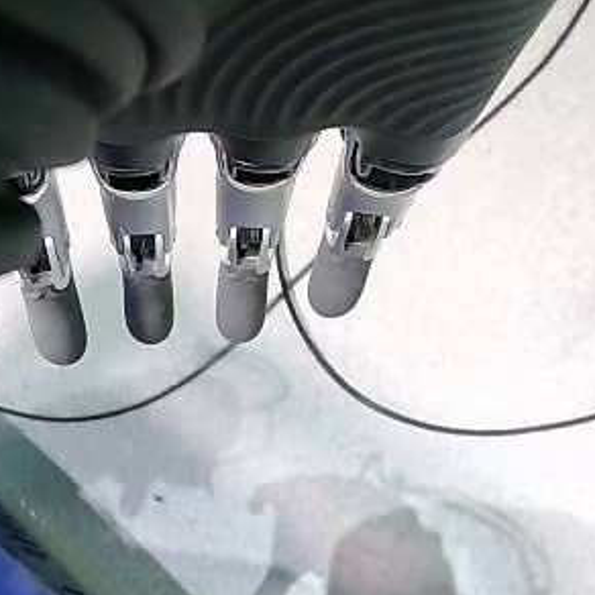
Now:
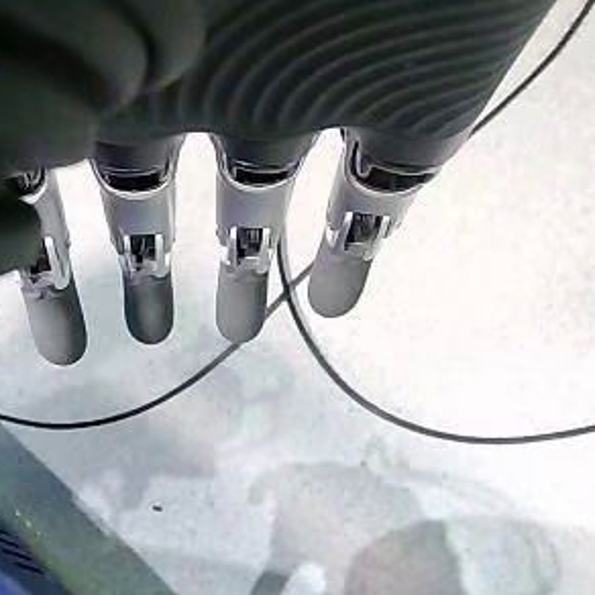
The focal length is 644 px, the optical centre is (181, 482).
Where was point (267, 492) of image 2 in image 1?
[265, 481]
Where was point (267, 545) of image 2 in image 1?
[265, 533]
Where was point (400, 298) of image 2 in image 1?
[394, 296]
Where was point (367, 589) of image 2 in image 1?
[362, 575]
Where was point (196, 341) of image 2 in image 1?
[196, 340]
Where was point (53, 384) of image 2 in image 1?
[56, 382]
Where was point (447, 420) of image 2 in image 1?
[439, 413]
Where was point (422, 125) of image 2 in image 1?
on the gripper
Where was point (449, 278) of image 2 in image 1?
[441, 276]
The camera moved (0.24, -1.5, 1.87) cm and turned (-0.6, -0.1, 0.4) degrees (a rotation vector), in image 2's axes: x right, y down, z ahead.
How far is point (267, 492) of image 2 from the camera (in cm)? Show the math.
In image 1: (265, 481)
Lens distortion: small
Without the rotation = (265, 481) rotated by (0.6, 0.1, -0.4) degrees = (266, 474)
Parallax in y = 474 − 492 = -18 px
Pixels from centre = 474 − 482 = -8 px
Depth = (focal length × move down − pixels from centre × move ahead) / parallax = (644 × (-1.5) − (-8) × 1.87) / (-18) = (-966 − (-14.96)) / (-18) = -951.04 / (-18) = 52.8 cm
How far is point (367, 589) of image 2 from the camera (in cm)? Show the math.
In image 1: (362, 575)
Lens distortion: small
Without the rotation = (362, 575) rotated by (0.6, 0.1, -0.4) degrees = (364, 567)
Parallax in y = 567 − 589 = -22 px
Pixels from centre = 567 − 482 = 85 px
Depth = (focal length × move down − pixels from centre × move ahead) / parallax = (644 × (-1.5) − 85 × 1.87) / (-22) = (-966 − 158.95) / (-22) = -1124.95 / (-22) = 51.1 cm
